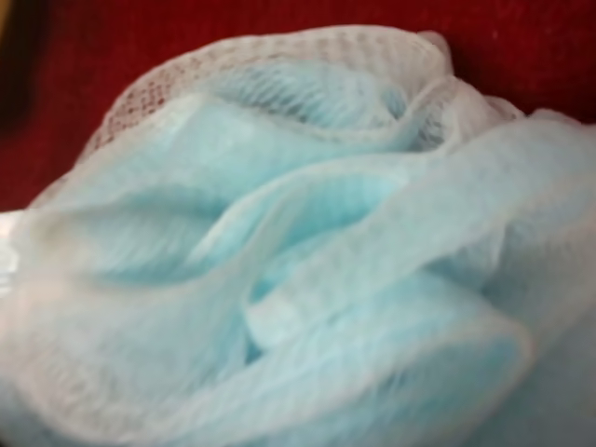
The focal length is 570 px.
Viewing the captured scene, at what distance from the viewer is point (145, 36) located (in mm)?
136

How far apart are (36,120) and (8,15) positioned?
0.025 meters

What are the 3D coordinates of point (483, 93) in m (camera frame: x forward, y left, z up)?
(0.145, -0.046, 0.033)

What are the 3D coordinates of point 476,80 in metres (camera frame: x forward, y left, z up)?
(0.143, -0.044, 0.036)

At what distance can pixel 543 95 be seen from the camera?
146 mm

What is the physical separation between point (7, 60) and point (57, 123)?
1.8cm

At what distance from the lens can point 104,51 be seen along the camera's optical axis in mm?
137

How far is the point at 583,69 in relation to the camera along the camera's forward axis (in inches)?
5.64

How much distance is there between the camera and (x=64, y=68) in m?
0.139

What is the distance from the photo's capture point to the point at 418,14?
0.445 feet

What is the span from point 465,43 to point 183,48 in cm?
6.8

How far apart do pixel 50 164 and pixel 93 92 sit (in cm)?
2.3

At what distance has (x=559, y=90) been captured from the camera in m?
0.146

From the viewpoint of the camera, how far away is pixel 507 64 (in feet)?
0.466

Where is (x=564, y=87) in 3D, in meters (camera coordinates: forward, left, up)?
(0.145, -0.067, 0.035)

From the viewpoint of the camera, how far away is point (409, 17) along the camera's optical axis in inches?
5.35
